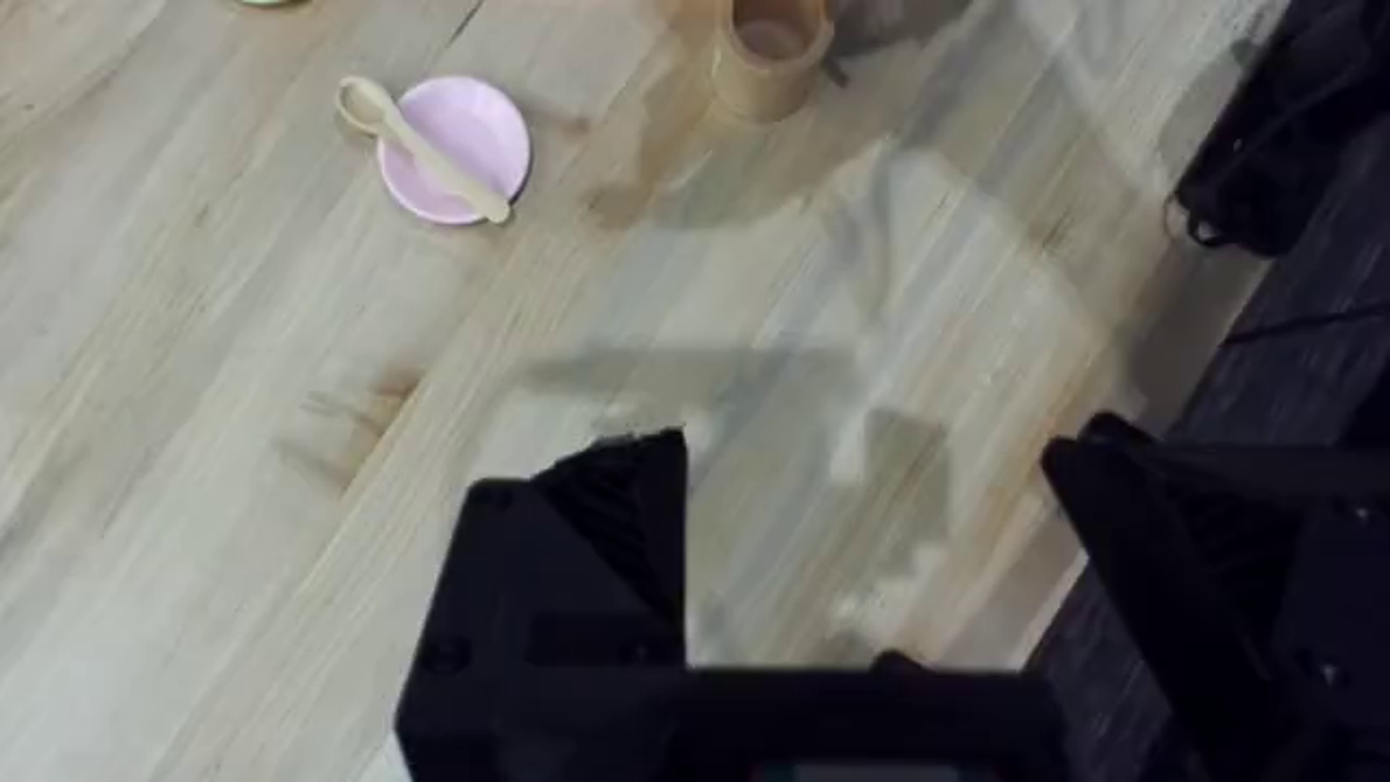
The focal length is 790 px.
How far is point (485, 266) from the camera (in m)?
0.429
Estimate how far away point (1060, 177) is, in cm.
44.5
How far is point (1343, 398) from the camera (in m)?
1.195
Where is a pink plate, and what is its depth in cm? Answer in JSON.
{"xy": [461, 111], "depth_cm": 42.4}
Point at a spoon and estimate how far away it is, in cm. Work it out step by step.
Location: (370, 109)
Edges: (340, 87), (509, 204)
Size in pixels = sqrt((509 - 340)^2 + (204 - 87)^2) = 206 px
Real size ≈ 11.1 cm
Distance from the camera = focal length * real size / size in pixels = 790 * 11.1 / 206 = 42.6 cm
